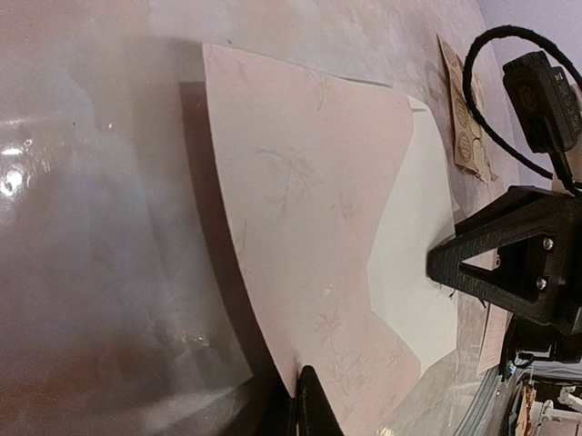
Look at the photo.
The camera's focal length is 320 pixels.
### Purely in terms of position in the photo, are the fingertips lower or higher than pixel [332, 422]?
Higher.

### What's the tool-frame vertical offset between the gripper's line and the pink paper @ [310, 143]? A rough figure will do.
0.06 m up.

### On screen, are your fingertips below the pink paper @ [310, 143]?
Yes.

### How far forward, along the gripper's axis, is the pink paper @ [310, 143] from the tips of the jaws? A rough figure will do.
0.04 m.

